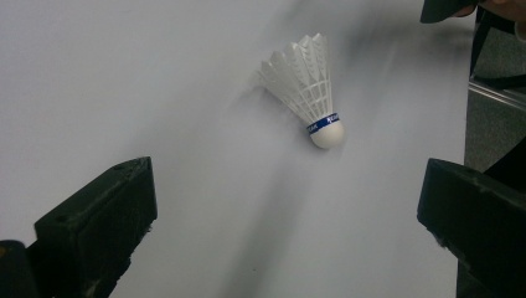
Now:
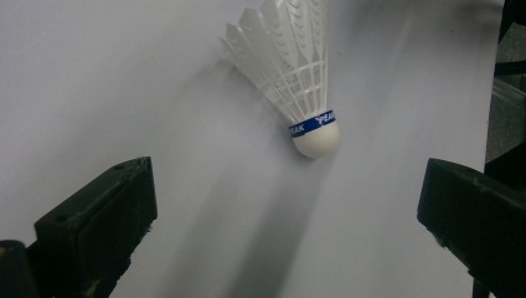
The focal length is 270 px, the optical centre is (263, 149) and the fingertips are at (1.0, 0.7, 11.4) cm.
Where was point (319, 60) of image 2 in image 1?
[324, 79]
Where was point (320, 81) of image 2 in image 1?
[326, 93]
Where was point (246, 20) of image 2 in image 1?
[274, 58]
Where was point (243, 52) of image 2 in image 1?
[272, 79]
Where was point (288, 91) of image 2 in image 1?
[304, 102]
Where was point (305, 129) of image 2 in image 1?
[318, 126]
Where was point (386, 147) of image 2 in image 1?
[381, 141]
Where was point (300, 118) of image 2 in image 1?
[314, 120]
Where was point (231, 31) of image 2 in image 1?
[264, 66]
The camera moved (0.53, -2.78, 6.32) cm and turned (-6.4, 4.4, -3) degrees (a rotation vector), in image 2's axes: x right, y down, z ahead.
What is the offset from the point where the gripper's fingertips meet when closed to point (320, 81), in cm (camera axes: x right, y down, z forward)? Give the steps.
Same point in image 1: (326, 93)
Lens distortion: small
With the camera's turn undone = (326, 93) rotated by (6.4, -4.4, 3) degrees = (310, 65)
Shift in y = 65 - 81 = -16 px
Pixels from centre = 65 - 149 = -84 px
Depth = (focal length * move down - pixels from centre * move ahead) / shift = (270 * (-2.78) - (-84) * 6.32) / (-16) = (-750.6 - (-530.88)) / (-16) = -219.72 / (-16) = 13.7 cm
Right of the camera = (x - centre x) * depth / focal length = (320 - 263) * 13.7 / 270 = 2.9 cm
Down from the camera = (y - centre y) * depth / focal length = (81 - 149) * 13.7 / 270 = -3.5 cm
Offset = (right, down, depth) - fingertips = (2.9, -3.5, 13.7) - (1.0, 0.7, 11.4) = (1.9, -4.2, 2.3) cm
Is that point where the fingertips would close? no
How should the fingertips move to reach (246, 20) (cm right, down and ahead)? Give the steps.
Same point in image 1: (274, 58)
Lens distortion: small
With the camera's turn undone = (274, 58) rotated by (6.4, -4.4, 3) degrees = (259, 23)
Shift in x = 259 - 246 = 13 px
Pixels from centre = 259 - 263 = -4 px
Depth = (focal length * move right - pixels from centre * move ahead) / shift = (270 * 0.53 - (-4) * 6.32) / 13 = (143.1 - (-25.28)) / 13 = 168.38 / 13 = 13.0 cm
Right of the camera = (x - centre x) * depth / focal length = (246 - 263) * 13.0 / 270 = -0.8 cm
Down from the camera = (y - centre y) * depth / focal length = (20 - 149) * 13.0 / 270 = -6.2 cm
Offset = (right, down, depth) - fingertips = (-0.8, -6.2, 13.0) - (1.0, 0.7, 11.4) = (-1.8, -6.9, 1.6) cm
Is that point where the fingertips would close? no
